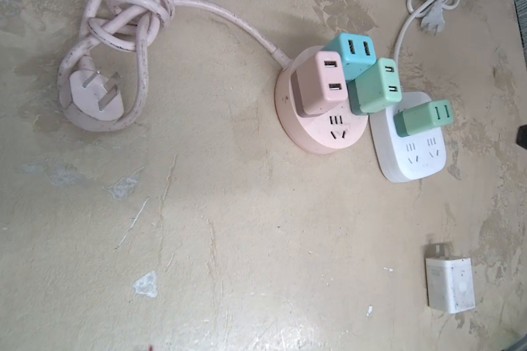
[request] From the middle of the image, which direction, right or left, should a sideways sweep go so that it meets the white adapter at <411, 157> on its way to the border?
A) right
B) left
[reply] A
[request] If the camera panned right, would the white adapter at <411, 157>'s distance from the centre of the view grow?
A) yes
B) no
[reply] B
